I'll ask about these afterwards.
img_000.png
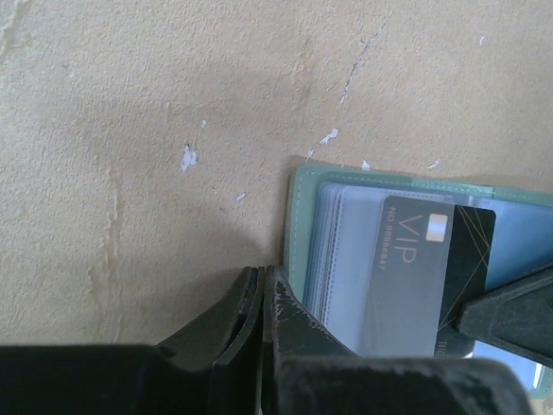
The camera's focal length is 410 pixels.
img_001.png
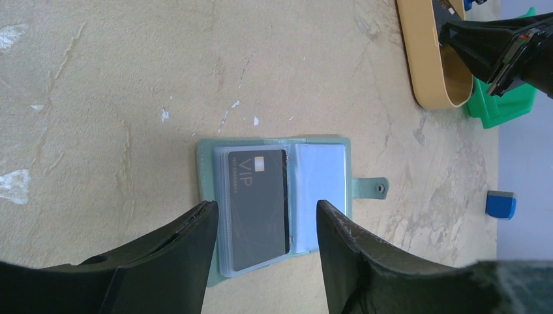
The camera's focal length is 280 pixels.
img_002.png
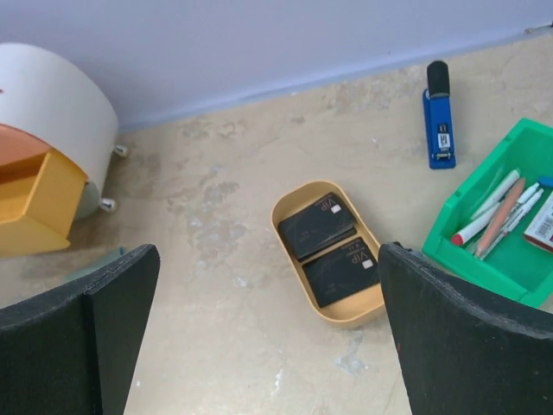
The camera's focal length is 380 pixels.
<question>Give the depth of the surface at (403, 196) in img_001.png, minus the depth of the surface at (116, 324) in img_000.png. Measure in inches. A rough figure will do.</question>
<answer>9</answer>
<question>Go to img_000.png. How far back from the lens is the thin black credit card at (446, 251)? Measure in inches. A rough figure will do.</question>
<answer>6</answer>
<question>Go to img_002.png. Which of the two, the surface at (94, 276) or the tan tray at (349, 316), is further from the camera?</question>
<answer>tan tray at (349, 316)</answer>
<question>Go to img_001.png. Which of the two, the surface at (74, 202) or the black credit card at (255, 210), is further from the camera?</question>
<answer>black credit card at (255, 210)</answer>
